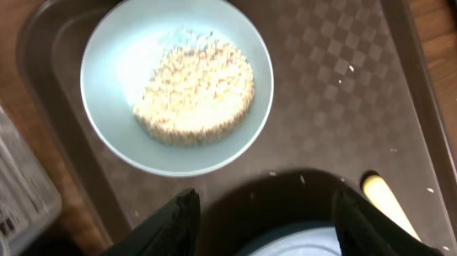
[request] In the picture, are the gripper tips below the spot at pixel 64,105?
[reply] Yes.
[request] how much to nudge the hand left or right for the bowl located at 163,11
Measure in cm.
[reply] 6.9 centimetres to the left.
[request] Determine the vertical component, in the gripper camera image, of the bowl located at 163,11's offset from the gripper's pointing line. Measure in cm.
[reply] 4.8 centimetres up.
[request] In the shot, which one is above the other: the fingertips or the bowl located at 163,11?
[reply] The bowl located at 163,11.
